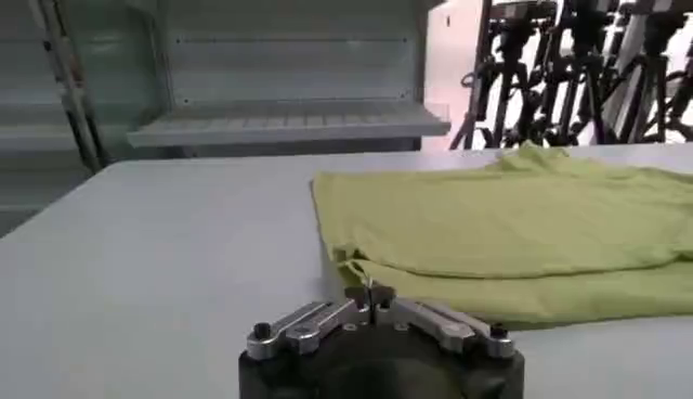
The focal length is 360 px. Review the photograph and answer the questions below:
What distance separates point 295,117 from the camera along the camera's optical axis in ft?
3.65

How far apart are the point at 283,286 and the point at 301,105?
103.9 cm

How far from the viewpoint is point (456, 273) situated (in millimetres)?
300

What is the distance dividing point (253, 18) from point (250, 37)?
59mm

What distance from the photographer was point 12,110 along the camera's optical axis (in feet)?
3.81

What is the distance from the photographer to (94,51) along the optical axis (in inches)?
33.53

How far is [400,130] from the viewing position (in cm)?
103.5

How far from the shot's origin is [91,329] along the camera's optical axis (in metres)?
0.25

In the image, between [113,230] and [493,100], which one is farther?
[493,100]

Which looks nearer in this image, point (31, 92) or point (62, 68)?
point (62, 68)

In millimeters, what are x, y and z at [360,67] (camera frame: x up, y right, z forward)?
(491, 45, 1289)

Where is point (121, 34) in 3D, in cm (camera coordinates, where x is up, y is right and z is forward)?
(46.6, -62.1, 97.4)

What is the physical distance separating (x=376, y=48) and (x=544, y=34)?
53.1 centimetres

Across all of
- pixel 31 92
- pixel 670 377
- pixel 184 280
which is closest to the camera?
pixel 670 377

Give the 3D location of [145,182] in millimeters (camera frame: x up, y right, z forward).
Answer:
(29, -278, 488)

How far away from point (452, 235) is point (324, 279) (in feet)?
0.47

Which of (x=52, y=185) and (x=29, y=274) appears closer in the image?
(x=29, y=274)

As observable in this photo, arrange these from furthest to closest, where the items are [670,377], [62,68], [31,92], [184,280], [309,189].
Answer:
[31,92], [62,68], [309,189], [184,280], [670,377]

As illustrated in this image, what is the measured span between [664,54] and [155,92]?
1730 mm

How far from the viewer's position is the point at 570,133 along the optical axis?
4.285 ft

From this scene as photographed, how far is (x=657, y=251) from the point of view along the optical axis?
0.33 m

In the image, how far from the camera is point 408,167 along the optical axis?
0.54 m

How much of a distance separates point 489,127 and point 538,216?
99.8 cm
